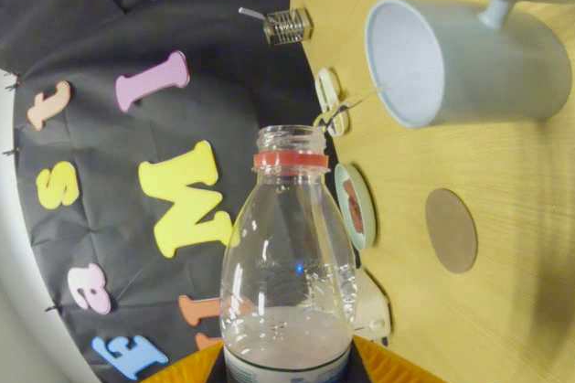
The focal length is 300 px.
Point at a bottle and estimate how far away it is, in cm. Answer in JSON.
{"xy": [288, 265], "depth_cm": 10.0}
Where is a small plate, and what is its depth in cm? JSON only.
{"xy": [353, 195], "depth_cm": 59.6}
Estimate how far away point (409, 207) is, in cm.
37.8
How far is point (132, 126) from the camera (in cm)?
91.0
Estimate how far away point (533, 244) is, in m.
0.159
